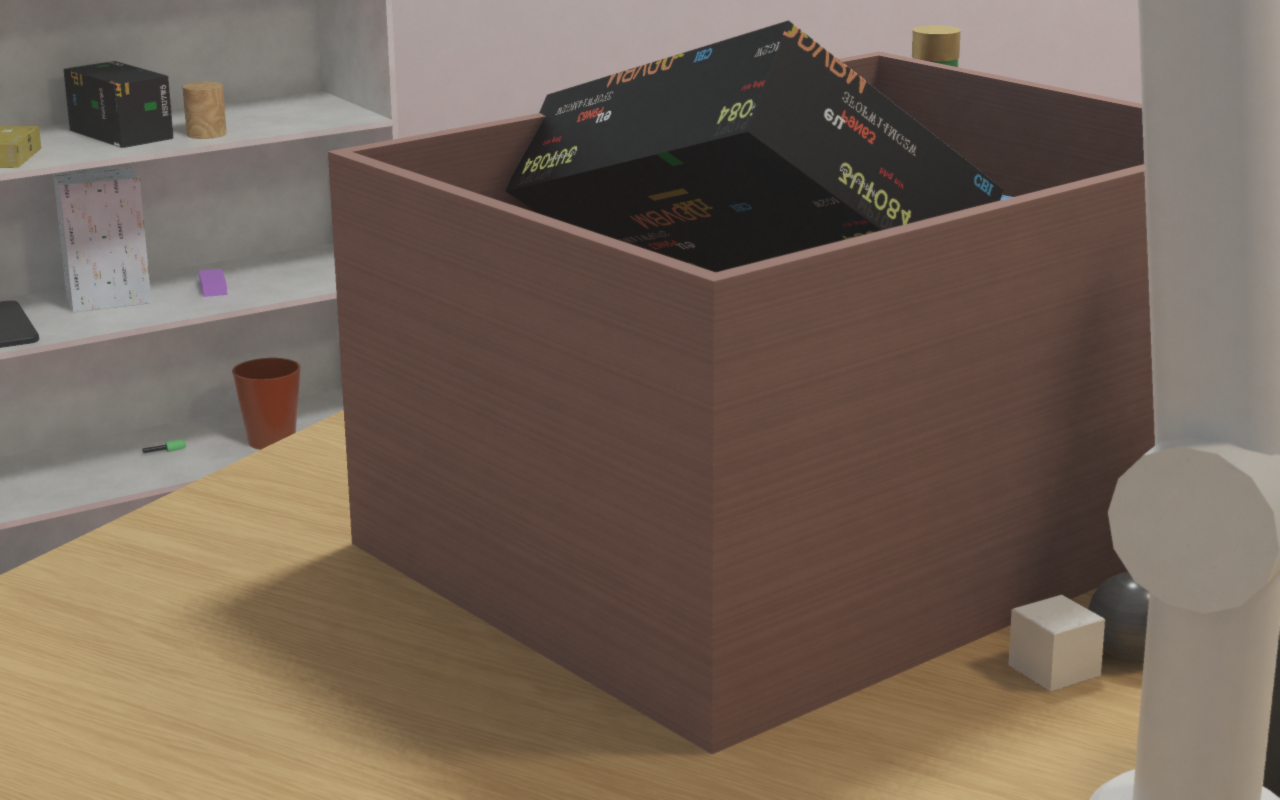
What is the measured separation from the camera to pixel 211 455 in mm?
2611

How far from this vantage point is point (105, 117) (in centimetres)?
241.9

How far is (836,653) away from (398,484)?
0.859 feet

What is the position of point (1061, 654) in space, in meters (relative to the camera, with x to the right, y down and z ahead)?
(0.197, 0.119, 0.983)

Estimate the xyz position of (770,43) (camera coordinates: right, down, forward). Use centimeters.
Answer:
(6.2, -16.9, 99.6)

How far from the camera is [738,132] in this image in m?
0.98

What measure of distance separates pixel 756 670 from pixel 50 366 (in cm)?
185.2

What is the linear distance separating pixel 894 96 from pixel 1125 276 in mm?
303

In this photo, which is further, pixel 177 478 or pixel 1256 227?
pixel 177 478

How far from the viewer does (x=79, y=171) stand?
250.4 centimetres

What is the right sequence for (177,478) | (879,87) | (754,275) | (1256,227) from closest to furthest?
(1256,227) → (754,275) → (879,87) → (177,478)

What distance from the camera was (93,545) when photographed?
115.5 cm

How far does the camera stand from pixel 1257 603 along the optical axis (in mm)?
765

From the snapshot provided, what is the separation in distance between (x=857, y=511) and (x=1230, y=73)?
0.31 m

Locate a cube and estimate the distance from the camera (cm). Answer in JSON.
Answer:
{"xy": [1056, 642], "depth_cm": 97.9}

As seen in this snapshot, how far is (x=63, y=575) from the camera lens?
1.12 meters

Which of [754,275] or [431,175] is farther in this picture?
[431,175]

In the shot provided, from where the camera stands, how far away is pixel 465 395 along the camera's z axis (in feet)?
3.37
